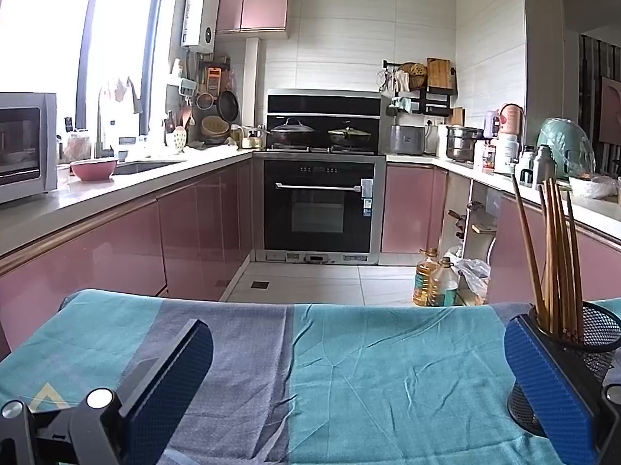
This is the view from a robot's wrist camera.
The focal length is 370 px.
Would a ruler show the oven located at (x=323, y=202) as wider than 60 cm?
yes
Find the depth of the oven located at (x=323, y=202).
247.2 cm
